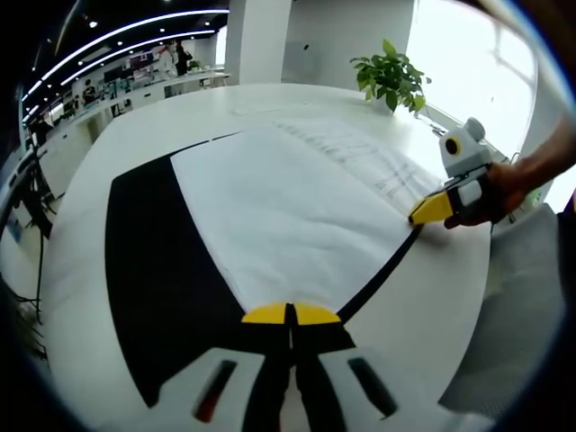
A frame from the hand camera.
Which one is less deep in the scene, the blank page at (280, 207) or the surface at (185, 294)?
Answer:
the surface at (185, 294)
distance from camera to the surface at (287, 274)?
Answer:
13.6 centimeters
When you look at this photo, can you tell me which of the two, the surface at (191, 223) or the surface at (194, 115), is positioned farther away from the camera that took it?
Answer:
the surface at (194, 115)
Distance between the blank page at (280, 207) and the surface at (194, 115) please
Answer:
40.7 centimeters
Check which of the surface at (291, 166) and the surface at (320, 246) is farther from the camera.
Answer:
the surface at (291, 166)
